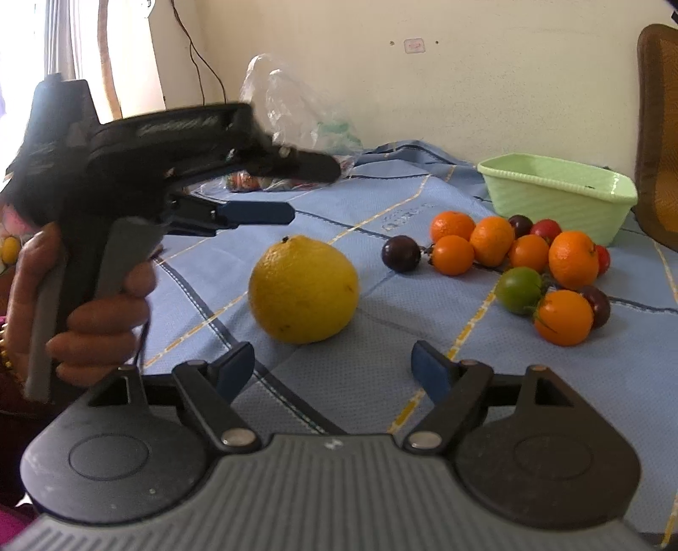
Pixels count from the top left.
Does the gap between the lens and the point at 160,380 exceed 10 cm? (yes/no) no
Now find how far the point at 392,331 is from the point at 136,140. Roughly 16.7 cm in a straight line.
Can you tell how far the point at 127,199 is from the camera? The point at 127,199 sits about 13.4 cm away.
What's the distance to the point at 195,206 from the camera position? Estimated at 20.3 cm.
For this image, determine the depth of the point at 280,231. Depth: 34.5 cm.
